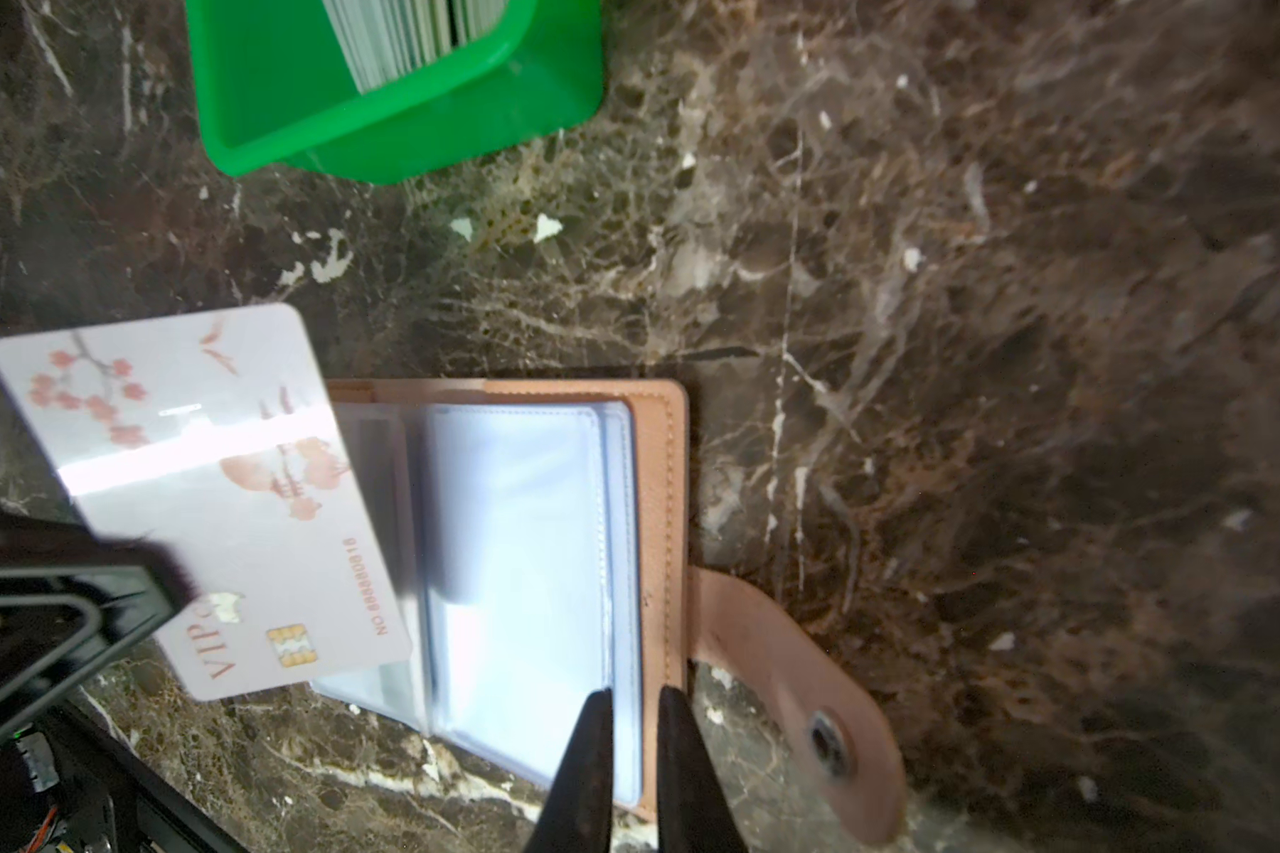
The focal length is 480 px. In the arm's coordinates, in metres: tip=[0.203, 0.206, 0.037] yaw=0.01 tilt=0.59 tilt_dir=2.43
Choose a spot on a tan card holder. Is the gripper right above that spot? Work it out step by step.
Tan card holder: at (709, 617)
Spot straight below the gripper: (665, 665)
Offset right in the picture ~ 0.009 m
Offset up in the picture ~ 0.011 m
Picture right, in the arm's axes = (cos(yaw), sin(yaw)) = (cos(0.01), sin(0.01)) = (1.000, 0.010)
Picture up, in the arm's axes = (-sin(yaw), cos(yaw)) = (-0.010, 1.000)
Move = offset right * picture right + offset up * picture up = 0.009 * (1.000, 0.010) + 0.011 * (-0.010, 1.000) = (0.009, 0.011) m
New position = tip + move = (0.203, 0.206) + (0.009, 0.011) = (0.212, 0.217) m
Length of the move = sqrt(0.009**2 + 0.011**2) = 0.014 m
Lined up (within 0.02 m)? 0.014 < 0.02, so yes
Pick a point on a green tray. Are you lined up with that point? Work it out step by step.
Green tray: at (515, 87)
Spot straight below the gripper: (665, 665)
Offset right in the picture ~ -0.023 m
Offset up in the picture ~ 0.115 m
Picture right, in the arm's axes = (cos(yaw), sin(yaw)) = (cos(0.01), sin(0.01)) = (1.000, 0.010)
Picture up, in the arm's axes = (-sin(yaw), cos(yaw)) = (-0.010, 1.000)
Move = offset right * picture right + offset up * picture up = -0.023 * (1.000, 0.010) + 0.115 * (-0.010, 1.000) = (-0.024, 0.115) m
New position = tip + move = (0.203, 0.206) + (-0.024, 0.115) = (0.179, 0.321) m
Length of the move = sqrt((-0.024)**2 + 0.115**2) = 0.117 m
Lined up (within 0.02 m)? 0.117 >= 0.02, so no
